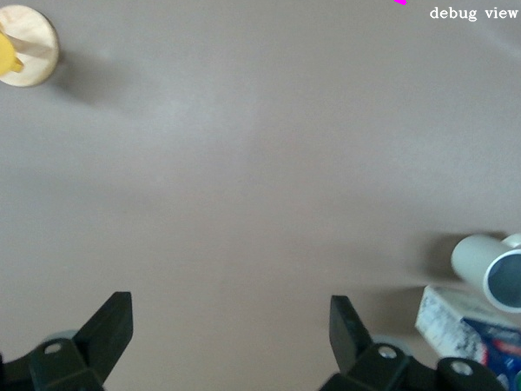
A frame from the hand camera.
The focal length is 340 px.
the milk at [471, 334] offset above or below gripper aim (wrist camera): down: 148 mm
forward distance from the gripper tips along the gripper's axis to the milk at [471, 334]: 246 mm
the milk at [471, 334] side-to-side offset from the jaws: right: 287 mm
